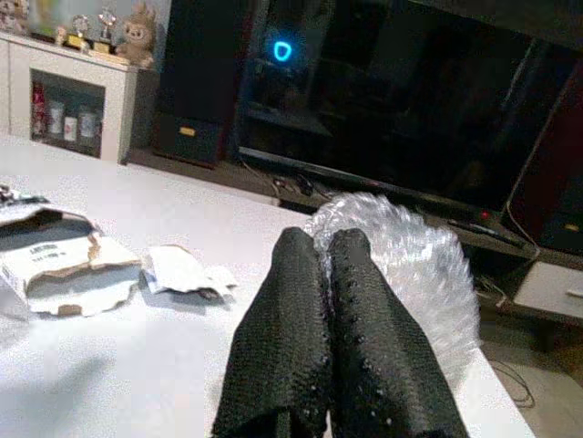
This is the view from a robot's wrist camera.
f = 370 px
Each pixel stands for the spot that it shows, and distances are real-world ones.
[request] How much is the distance from point (346,327) to point (60,219)? Reply in plain English.
[reply] Going straight from point (346,327) to point (60,219) covers 488 millimeters.
[request] Of point (293,183) and point (346,327), which sits deeper in the scene? Reply in plain English.
[reply] Of point (293,183) and point (346,327), the one sitting further away is point (293,183).
[request] From where this photo was taken, how far away is point (60,219)? Reply in plain English.
[reply] Point (60,219) sits 454 millimeters from the camera.
[request] Quick one: point (128,257) or point (50,355), which is farther out from the camera? Reply in plain English.
[reply] Checking point (50,355) against point (128,257), the farther from the camera turns out to be point (128,257).
[request] Quick one: depth of point (89,385)? Reply in plain English.
[reply] The distance from the camera to point (89,385) comes out to 266 millimeters.
[request] depth of point (23,241)
Reply in plain English.
[reply] Point (23,241) lies at roughly 422 millimeters from the camera.
